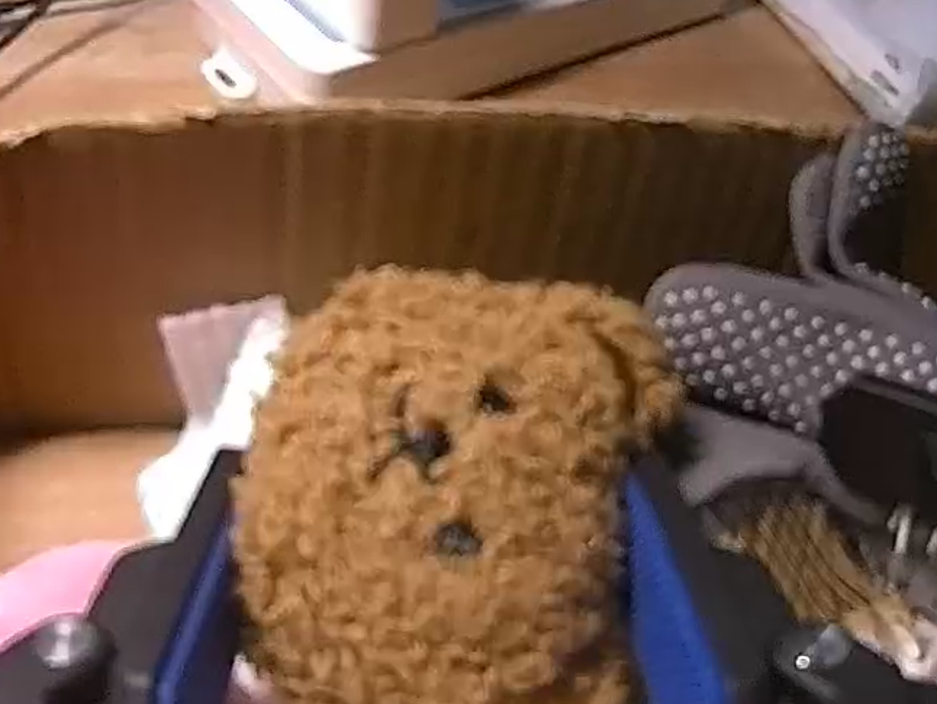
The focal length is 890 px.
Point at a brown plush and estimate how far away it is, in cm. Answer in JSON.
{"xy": [448, 433], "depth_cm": 10.2}
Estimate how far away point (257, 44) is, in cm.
23.3
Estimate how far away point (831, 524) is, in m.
0.12
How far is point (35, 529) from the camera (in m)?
0.14
